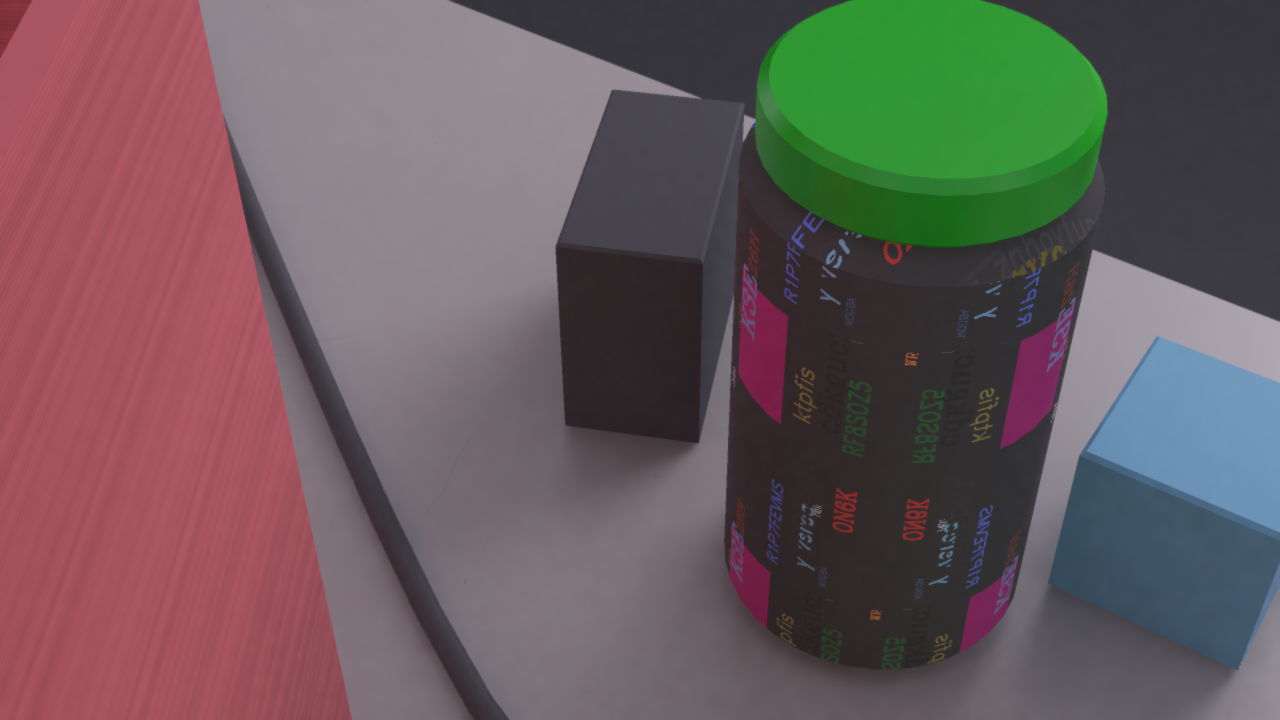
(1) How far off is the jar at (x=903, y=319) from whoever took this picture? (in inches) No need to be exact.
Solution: 12 in
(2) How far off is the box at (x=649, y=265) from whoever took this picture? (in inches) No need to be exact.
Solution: 15 in
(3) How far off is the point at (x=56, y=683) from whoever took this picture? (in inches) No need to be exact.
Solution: 7 in
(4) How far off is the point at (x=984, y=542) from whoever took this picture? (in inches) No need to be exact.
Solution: 14 in
